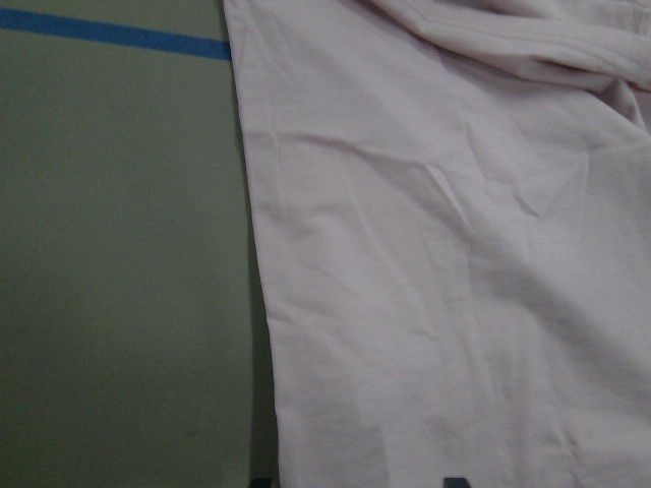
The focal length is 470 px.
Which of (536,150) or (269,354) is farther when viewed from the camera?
(536,150)

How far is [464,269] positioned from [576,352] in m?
0.066

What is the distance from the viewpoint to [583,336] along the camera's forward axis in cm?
22.3

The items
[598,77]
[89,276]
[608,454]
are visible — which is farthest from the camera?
[598,77]

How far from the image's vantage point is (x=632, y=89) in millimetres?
273

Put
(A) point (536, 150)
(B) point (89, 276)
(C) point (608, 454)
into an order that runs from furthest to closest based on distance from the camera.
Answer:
(A) point (536, 150) > (C) point (608, 454) > (B) point (89, 276)

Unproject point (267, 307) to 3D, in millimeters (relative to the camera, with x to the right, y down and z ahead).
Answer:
(-24, 25, 193)

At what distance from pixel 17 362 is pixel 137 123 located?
0.103 m

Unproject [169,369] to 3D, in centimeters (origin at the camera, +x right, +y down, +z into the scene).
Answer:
(-5.9, 4.7, 18.0)

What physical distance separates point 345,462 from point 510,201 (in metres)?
0.143

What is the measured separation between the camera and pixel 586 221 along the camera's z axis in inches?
9.50

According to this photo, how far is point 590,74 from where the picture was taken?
268 millimetres

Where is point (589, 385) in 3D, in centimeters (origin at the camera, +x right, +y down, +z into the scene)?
(12.2, 6.4, 21.8)

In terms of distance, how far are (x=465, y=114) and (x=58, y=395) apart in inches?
8.56

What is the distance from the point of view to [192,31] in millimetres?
217

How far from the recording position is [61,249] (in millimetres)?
181

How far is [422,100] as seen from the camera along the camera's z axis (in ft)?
0.773

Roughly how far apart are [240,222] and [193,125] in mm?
48

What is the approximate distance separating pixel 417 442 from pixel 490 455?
3.3 cm

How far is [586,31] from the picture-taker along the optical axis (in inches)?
10.84

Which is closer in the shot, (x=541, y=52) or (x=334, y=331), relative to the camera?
(x=334, y=331)

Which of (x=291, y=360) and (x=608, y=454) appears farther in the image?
(x=608, y=454)

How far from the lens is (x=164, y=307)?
0.606 feet
